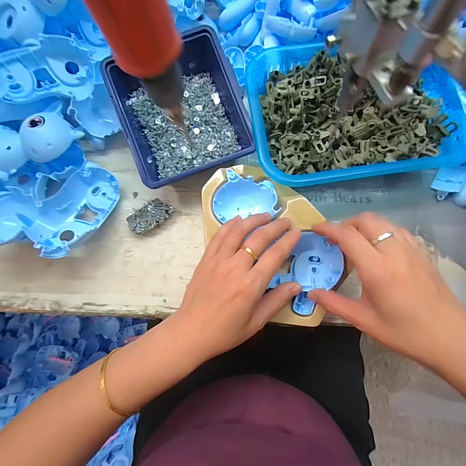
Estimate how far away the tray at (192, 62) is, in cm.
31.3
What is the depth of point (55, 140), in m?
0.283
